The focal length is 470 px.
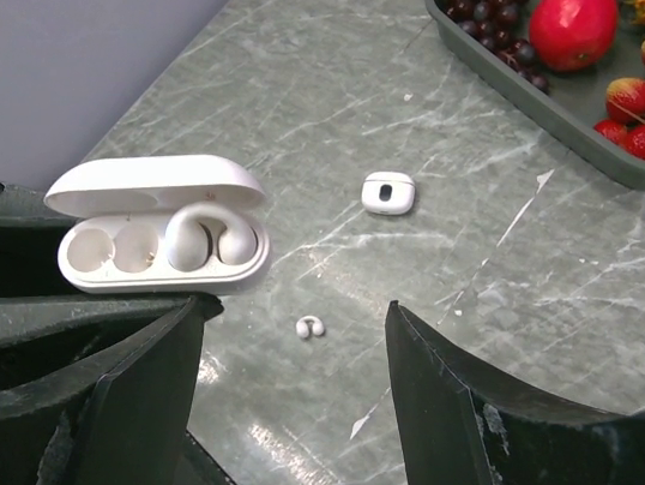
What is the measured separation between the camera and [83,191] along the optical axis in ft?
0.438

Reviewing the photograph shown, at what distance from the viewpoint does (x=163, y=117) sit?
2.083 ft

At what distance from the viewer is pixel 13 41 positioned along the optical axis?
1.762 feet

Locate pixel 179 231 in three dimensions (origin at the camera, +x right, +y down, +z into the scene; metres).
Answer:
(-0.042, -0.003, 0.139)

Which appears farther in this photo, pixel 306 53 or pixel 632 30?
pixel 306 53

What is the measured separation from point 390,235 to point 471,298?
102 millimetres

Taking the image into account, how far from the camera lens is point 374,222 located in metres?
0.501

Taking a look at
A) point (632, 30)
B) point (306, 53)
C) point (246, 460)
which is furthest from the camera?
point (306, 53)

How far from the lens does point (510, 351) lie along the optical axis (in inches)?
16.60

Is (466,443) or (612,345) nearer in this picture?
(466,443)

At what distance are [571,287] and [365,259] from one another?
192mm

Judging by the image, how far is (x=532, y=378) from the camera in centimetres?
40.8

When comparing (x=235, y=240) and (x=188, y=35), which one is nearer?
(x=235, y=240)

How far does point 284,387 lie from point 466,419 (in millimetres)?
405

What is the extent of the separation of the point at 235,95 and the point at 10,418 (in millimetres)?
604

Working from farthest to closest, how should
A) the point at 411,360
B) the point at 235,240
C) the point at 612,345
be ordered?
the point at 612,345 → the point at 235,240 → the point at 411,360

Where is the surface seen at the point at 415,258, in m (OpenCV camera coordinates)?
(0.093, 0.016, 0.475)

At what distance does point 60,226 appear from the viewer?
0.157m

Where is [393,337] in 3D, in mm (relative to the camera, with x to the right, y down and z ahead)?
(20, 27, 132)

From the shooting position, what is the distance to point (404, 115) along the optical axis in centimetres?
54.4

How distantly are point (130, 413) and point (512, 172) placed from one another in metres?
0.471

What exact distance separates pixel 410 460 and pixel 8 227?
0.147 meters

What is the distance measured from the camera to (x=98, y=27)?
1.977ft
